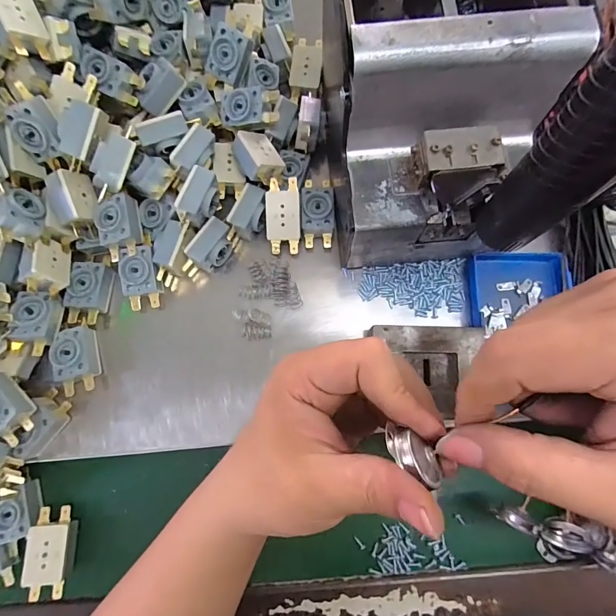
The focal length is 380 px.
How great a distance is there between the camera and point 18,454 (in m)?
0.264

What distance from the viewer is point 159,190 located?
11.16 inches

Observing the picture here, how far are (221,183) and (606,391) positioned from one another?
0.928 ft

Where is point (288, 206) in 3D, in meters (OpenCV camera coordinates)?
(-0.015, -0.079, 0.296)

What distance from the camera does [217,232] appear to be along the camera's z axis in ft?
0.966

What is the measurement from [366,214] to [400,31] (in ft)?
0.301

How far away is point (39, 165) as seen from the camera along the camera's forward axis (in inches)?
11.20

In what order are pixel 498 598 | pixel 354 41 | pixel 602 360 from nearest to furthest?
pixel 602 360 < pixel 354 41 < pixel 498 598

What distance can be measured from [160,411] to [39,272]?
131 millimetres

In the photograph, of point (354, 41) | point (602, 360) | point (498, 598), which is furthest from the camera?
point (498, 598)

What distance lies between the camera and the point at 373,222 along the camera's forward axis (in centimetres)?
23.3

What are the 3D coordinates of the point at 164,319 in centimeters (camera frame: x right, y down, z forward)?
(-11.7, 0.9, 31.0)

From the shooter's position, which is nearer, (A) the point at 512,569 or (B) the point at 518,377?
(B) the point at 518,377

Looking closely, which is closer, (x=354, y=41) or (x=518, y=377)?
(x=518, y=377)

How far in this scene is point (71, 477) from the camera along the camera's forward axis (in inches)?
11.80

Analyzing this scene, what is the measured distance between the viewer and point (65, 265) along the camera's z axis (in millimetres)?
290

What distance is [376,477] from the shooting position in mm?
139

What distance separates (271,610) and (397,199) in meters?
0.300

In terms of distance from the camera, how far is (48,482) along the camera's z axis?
30.1 centimetres

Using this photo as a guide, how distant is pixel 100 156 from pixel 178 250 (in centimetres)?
8.2

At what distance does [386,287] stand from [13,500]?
0.320 meters

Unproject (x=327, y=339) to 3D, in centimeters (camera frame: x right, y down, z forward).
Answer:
(1.5, 2.5, 30.1)

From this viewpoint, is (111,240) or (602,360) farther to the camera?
(111,240)
